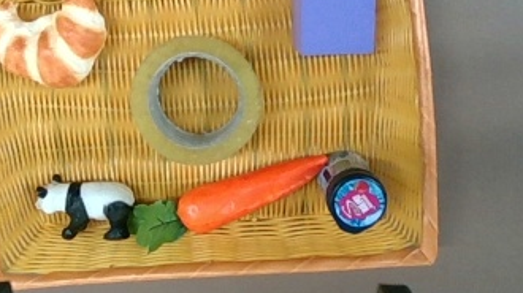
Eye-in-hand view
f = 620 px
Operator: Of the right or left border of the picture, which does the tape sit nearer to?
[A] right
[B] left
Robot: B
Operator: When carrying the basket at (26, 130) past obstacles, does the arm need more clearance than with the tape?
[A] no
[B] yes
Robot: B
